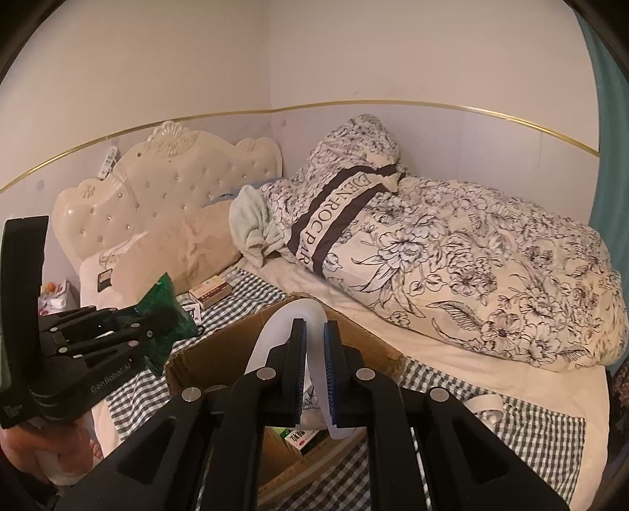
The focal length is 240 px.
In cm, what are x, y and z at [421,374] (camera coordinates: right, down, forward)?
(21.2, 21.7, 41.1)

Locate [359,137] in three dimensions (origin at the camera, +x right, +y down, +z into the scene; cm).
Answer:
(17.3, -48.4, 82.8)

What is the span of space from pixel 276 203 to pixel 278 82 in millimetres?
1366

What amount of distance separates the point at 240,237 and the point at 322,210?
0.311 m

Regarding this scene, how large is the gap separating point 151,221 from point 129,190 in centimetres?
22.5

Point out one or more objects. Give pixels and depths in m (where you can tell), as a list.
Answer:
- bent white foam strip [289, 317]
- red-and-white box [301, 436]: 0.254 m

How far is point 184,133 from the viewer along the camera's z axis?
1131mm

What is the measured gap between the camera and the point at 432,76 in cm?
79.2

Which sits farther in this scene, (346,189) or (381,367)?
(346,189)

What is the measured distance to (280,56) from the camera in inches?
50.55

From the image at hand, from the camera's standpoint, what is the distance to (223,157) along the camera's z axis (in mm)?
1343

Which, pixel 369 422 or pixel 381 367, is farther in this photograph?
pixel 381 367

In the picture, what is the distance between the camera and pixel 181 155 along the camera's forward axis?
115.7 cm

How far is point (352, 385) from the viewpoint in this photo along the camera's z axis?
0.077 m

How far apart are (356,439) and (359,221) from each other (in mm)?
458

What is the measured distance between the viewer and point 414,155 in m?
1.047

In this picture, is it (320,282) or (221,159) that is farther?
(221,159)

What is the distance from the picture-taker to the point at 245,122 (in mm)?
1456
